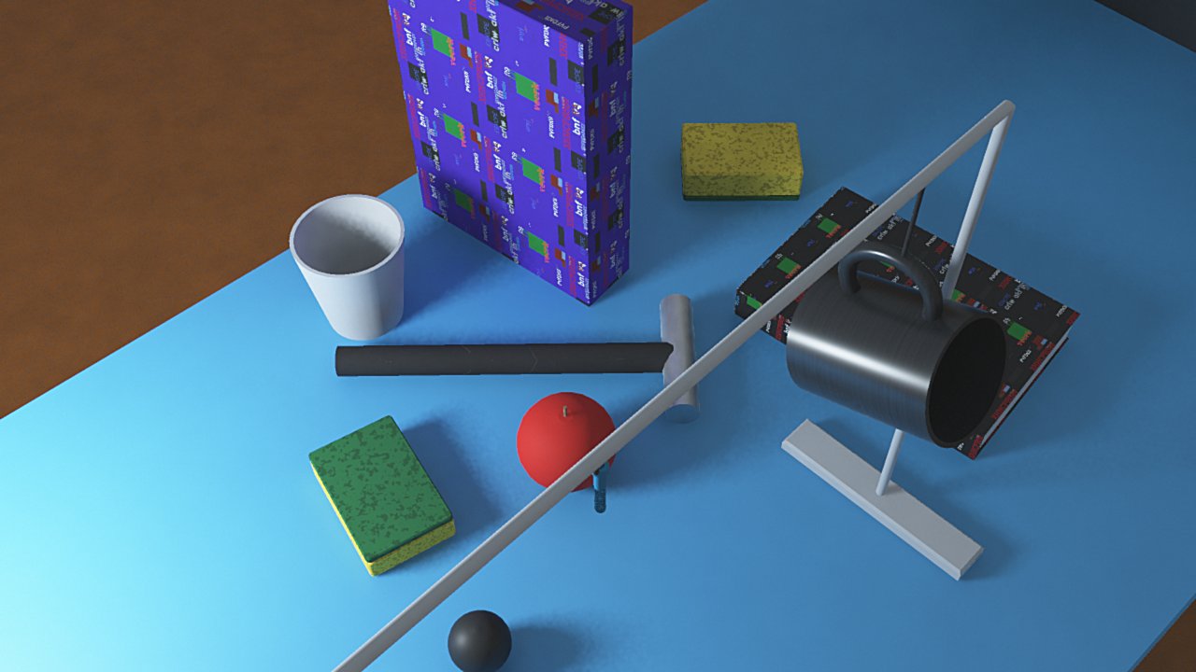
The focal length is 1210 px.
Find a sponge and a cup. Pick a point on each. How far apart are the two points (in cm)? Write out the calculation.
Sponge: pixel (382, 495), depth ≈ 87.4 cm
Cup: pixel (348, 249), depth ≈ 100.3 cm
Difference in the image plane ≈ 19.3 cm
Depth difference = 100.3 - 87.4 = 12.9 cm
Total distance = sqrt(difference in the image plane^2 + depth difference^2) = sqrt(19.3^2 + 12.9^2) = 23.2 cm
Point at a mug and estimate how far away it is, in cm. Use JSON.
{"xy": [898, 348], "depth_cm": 62.3}
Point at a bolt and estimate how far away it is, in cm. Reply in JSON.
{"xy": [601, 488], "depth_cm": 49.4}
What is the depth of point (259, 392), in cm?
96.5
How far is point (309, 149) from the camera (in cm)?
204.7
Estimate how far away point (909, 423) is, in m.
0.629
